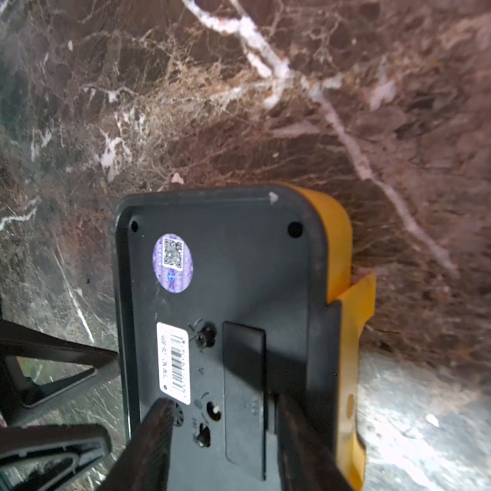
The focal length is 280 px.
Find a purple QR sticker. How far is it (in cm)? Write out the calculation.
Position in the image: (172, 260)
Edge pixels: (172, 234), (172, 292)
Apparent size = 292 - 234 = 58 px
True size ≈ 2.2 cm
Distance = focal length · true size / apparent size = 280 · 2.2 / 58 = 10.6 cm
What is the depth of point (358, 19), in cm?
9.8
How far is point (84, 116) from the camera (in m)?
0.198
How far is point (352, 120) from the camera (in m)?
0.103
